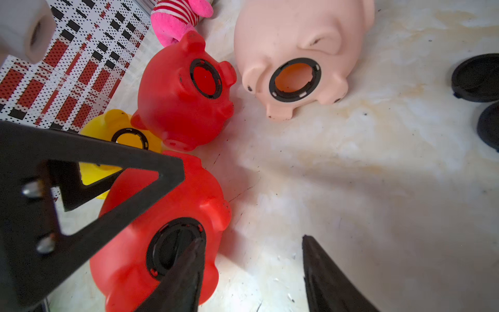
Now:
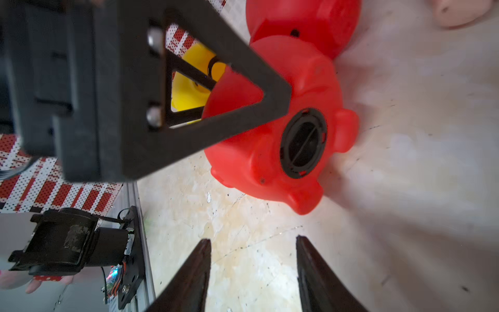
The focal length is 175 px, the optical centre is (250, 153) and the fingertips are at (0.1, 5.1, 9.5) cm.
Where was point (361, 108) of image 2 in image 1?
[243, 170]
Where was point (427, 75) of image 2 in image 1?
[274, 150]
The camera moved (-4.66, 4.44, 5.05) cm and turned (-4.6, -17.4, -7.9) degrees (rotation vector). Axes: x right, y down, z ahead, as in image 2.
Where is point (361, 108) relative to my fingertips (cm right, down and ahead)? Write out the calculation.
Match in image 1: (243, 170)
Lens distortion: small
With the camera's turn undone = (243, 170) rotated by (4.6, 17.4, 7.9) degrees = (296, 159)
Parallax in x = 296 - 361 = -65 px
Pixels from centre = 296 - 250 = 46 px
Depth = (focal length * move right - pixels from centre * move ahead) / parallax = (175 * (-4.66) - 46 * 5.05) / (-65) = (-815.5 - 232.3) / (-65) = -1047.8 / (-65) = 16.1 cm
Right of the camera ≈ 10.2 cm
Down from the camera ≈ -3.9 cm
From the fingertips = (right, down, depth) - fingertips = (10.2, -3.9, 16.1) - (0.1, 5.1, 9.5) = (10.1, -9.0, 6.6) cm
Between the fingers? no
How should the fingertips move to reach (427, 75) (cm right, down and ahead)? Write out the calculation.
Match in image 1: (274, 150)
Lens distortion: small
With the camera's turn undone = (274, 150) rotated by (4.6, 17.4, 7.9) degrees = (334, 142)
Parallax in x = 334 - 427 = -93 px
Pixels from centre = 334 - 250 = 84 px
Depth = (focal length * move right - pixels from centre * move ahead) / parallax = (175 * (-4.66) - 84 * 5.05) / (-93) = (-815.5 - 424.2) / (-93) = -1239.7 / (-93) = 13.3 cm
Right of the camera ≈ 13.5 cm
Down from the camera ≈ -5.6 cm
From the fingertips = (right, down, depth) - fingertips = (13.5, -5.6, 13.3) - (0.1, 5.1, 9.5) = (13.4, -10.7, 3.8) cm
Between the fingers? no
